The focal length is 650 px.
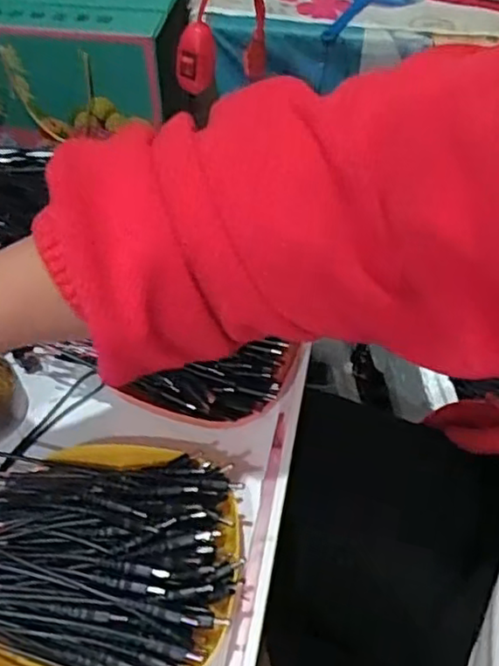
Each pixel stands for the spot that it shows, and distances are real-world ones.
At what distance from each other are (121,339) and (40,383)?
0.198 meters

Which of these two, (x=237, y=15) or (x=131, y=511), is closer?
(x=131, y=511)

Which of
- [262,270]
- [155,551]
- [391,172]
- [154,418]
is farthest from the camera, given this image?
[154,418]

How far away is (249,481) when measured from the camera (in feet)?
1.365

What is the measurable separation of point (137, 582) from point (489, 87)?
0.914ft

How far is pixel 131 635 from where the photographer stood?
0.324m

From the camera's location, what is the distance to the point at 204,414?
0.415 meters

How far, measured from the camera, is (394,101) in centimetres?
27.4

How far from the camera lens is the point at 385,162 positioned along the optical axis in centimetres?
27.0

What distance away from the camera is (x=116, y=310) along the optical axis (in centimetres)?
28.4

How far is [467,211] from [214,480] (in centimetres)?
20.3

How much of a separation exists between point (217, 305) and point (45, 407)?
200 millimetres

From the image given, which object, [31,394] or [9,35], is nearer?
[31,394]

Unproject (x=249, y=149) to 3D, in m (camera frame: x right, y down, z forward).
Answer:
(0.000, -0.082, 0.295)

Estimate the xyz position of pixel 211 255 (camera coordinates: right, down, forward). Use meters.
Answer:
(-0.017, -0.035, 0.293)

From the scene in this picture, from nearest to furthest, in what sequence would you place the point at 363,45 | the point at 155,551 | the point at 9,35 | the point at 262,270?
1. the point at 262,270
2. the point at 155,551
3. the point at 363,45
4. the point at 9,35

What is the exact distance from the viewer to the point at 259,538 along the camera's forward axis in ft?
1.291

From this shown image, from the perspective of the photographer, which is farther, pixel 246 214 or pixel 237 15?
pixel 237 15

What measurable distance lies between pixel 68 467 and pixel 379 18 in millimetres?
616

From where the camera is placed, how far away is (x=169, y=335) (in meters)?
0.322

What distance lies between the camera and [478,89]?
25.1 centimetres

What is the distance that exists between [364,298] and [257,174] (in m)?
0.076

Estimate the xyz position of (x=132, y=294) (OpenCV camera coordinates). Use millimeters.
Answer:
(-51, -17, 284)
